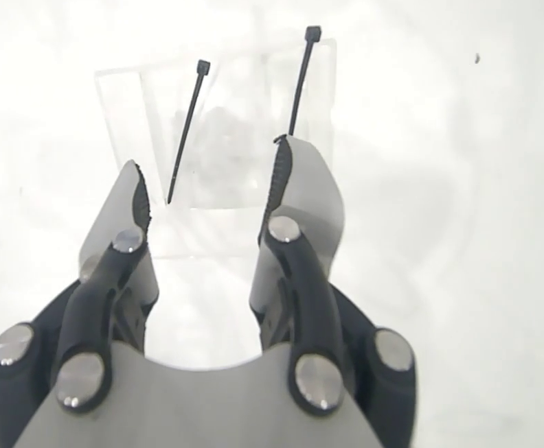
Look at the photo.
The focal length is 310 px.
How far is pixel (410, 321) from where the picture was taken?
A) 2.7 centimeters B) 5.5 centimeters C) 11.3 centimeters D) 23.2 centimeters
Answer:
D
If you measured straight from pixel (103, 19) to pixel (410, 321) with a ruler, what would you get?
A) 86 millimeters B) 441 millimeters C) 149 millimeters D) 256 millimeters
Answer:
D
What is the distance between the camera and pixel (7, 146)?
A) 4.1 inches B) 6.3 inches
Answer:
B
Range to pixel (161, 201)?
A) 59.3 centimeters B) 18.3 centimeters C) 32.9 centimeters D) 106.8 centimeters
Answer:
B
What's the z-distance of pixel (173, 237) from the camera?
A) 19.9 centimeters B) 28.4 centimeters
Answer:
A
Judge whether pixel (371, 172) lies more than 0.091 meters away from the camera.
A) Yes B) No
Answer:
A
